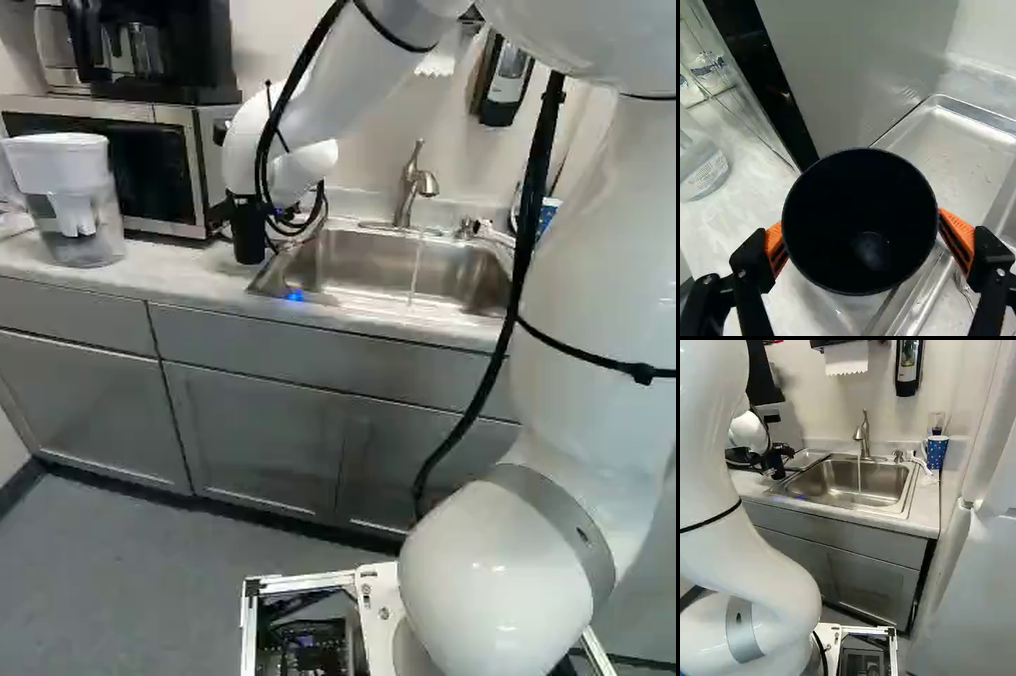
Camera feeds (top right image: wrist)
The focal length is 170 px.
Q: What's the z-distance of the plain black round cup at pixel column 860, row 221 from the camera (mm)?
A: That's 187 millimetres.
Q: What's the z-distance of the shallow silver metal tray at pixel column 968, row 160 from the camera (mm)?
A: That's 289 millimetres.
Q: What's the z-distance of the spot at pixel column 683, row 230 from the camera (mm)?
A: That's 297 millimetres.
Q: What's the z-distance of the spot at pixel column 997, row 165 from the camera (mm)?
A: That's 271 millimetres.
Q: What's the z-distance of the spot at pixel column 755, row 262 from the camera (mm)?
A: That's 115 millimetres.
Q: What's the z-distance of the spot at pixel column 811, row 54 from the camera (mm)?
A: That's 150 millimetres.
